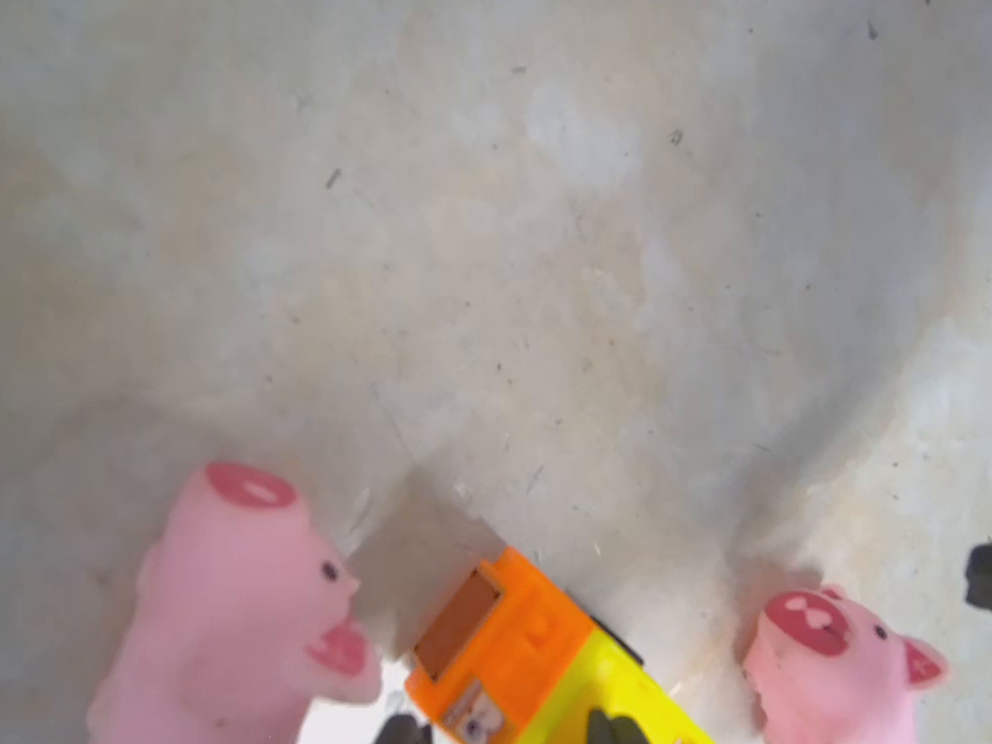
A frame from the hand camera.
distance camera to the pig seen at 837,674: 12.7 cm
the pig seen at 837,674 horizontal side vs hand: right
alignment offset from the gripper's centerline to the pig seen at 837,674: 6.7 cm right / 2.2 cm down
